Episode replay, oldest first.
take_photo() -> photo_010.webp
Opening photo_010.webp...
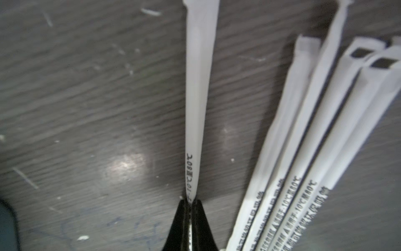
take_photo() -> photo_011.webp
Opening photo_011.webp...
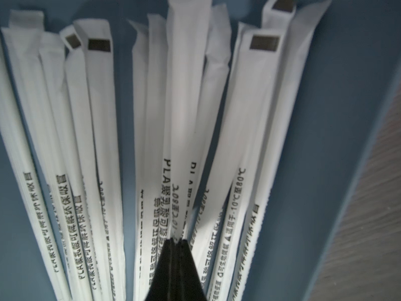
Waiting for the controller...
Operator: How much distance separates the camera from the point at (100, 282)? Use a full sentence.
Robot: In this image, the depth of the point at (100, 282) is roughly 121 mm.
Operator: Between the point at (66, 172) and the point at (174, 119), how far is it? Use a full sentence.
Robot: The distance of the point at (174, 119) from the point at (66, 172) is about 75 mm.
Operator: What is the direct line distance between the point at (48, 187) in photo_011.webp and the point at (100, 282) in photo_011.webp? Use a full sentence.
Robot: The point at (100, 282) in photo_011.webp lies at a distance from the point at (48, 187) in photo_011.webp of about 79 mm.
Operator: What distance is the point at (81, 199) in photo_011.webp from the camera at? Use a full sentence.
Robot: From where the picture was taken, the point at (81, 199) in photo_011.webp is about 100 mm away.
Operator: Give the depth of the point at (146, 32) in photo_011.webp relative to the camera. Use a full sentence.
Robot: The camera depth at the point at (146, 32) in photo_011.webp is 76 mm.
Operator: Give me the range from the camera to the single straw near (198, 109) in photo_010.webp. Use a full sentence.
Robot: Measured from the camera, the single straw near (198, 109) in photo_010.webp is 69 mm away.
